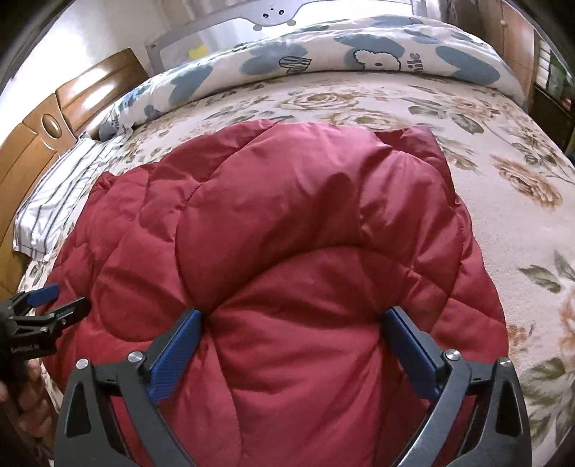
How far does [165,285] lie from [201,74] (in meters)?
0.855

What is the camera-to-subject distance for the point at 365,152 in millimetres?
126

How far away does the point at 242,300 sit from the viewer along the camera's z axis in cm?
10.0

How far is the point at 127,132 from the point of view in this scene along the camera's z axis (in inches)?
27.93

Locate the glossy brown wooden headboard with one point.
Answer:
(83, 92)

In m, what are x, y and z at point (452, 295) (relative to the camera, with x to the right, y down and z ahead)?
(0.085, 0.026, 0.092)

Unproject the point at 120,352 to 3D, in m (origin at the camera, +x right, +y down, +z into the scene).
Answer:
(-0.099, 0.061, 0.088)

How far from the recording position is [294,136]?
0.147 meters

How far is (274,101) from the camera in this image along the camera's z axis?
463 mm

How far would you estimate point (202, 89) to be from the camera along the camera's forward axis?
24.21 inches

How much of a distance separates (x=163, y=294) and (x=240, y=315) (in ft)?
0.154

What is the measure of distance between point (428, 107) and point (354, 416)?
532 mm

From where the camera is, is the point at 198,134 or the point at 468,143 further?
the point at 198,134

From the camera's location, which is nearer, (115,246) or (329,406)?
(329,406)

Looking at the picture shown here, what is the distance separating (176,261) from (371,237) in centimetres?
10.4

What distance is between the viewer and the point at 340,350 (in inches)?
3.44

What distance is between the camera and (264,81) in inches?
23.76

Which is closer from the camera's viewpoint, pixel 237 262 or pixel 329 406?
pixel 329 406
